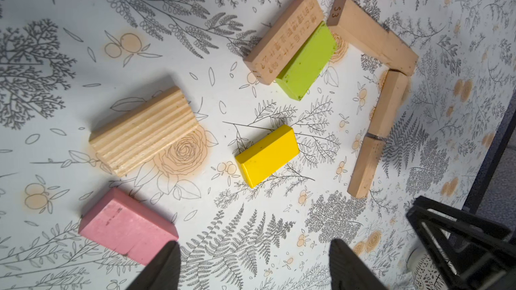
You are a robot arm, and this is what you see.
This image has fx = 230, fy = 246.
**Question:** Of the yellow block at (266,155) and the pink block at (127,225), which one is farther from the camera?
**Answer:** The yellow block, it's more distant.

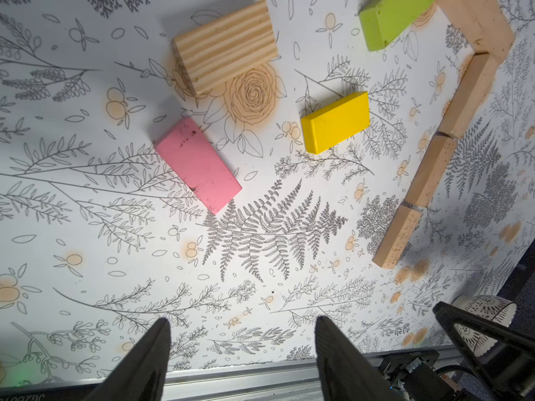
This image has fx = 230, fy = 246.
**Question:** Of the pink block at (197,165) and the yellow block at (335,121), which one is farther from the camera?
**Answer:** The yellow block, it's more distant.

